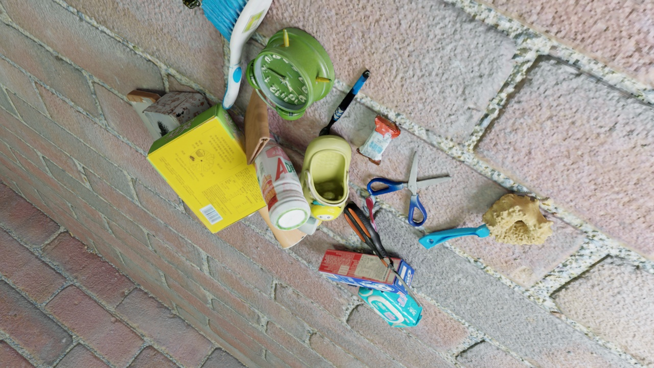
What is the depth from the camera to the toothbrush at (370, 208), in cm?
88.1
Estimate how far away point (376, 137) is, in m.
0.692
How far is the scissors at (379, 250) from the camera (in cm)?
86.7
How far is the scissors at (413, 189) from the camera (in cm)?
75.4
